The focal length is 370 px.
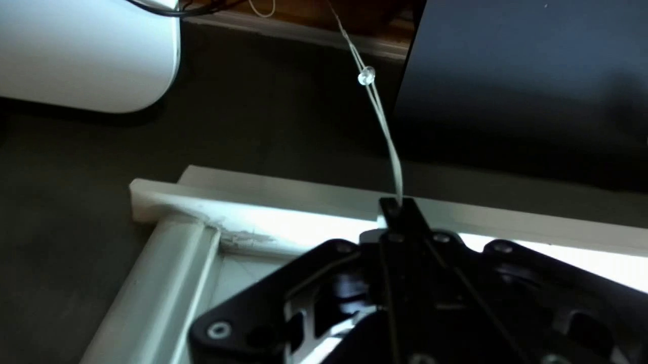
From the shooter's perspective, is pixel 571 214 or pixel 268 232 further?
pixel 571 214

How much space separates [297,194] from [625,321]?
0.280 meters

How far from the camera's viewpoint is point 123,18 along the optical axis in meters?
0.346

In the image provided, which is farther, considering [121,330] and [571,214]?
[571,214]

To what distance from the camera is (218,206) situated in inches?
12.45

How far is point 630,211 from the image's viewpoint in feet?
1.712

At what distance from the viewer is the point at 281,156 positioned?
1.559 feet

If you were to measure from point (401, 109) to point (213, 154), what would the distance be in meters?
0.241

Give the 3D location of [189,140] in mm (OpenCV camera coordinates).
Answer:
(-169, -53, 458)

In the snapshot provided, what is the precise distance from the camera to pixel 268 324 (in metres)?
0.088

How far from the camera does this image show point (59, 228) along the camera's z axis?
309 mm

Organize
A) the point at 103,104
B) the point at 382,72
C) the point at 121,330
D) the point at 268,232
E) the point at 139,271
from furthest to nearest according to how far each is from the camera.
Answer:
1. the point at 382,72
2. the point at 103,104
3. the point at 268,232
4. the point at 139,271
5. the point at 121,330

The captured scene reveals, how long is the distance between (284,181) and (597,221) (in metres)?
0.416

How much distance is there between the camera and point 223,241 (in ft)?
1.106

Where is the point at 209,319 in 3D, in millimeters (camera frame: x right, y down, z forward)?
(-28, 33, 89)

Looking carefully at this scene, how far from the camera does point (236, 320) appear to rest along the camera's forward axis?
88 millimetres

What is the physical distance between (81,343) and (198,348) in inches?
8.63

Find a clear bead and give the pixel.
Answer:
[367,76]
